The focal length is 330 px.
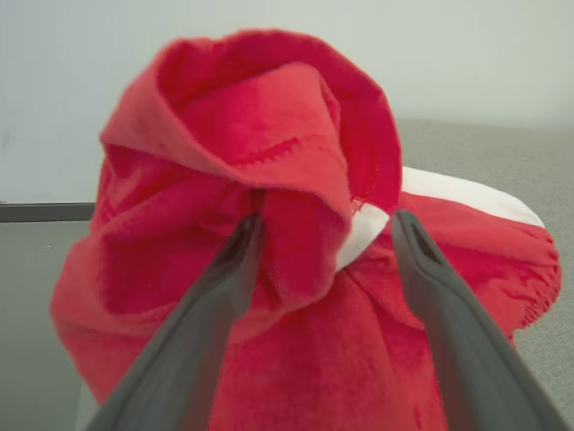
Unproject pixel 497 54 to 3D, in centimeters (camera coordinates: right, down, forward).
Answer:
(29.3, -22.4, 42.9)

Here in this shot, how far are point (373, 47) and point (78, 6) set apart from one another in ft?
1.157

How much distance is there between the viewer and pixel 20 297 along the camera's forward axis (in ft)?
1.596

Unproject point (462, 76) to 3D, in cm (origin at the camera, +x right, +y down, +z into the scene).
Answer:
(25.6, -20.2, 45.7)

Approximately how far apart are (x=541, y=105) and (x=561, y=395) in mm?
479

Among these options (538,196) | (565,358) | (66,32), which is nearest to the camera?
(565,358)

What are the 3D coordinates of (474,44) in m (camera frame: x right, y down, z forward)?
(0.252, -0.230, 0.418)

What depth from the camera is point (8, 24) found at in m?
0.382

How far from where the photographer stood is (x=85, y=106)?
0.475 metres

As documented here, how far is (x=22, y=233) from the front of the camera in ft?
1.783

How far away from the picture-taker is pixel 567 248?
0.958 ft

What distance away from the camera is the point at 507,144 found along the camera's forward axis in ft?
1.315

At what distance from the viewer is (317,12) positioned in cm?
38.6

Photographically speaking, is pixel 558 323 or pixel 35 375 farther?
pixel 35 375

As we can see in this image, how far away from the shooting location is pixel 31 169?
56.4 cm

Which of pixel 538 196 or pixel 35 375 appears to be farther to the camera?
pixel 35 375

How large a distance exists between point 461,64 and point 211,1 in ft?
1.111

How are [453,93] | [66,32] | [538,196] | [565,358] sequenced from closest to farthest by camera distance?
[565,358] → [538,196] → [66,32] → [453,93]

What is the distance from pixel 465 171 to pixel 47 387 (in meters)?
0.573

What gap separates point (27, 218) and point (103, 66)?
30.3cm

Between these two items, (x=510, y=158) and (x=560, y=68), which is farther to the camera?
(x=560, y=68)

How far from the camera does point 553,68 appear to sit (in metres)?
0.445

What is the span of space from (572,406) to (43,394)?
551 mm
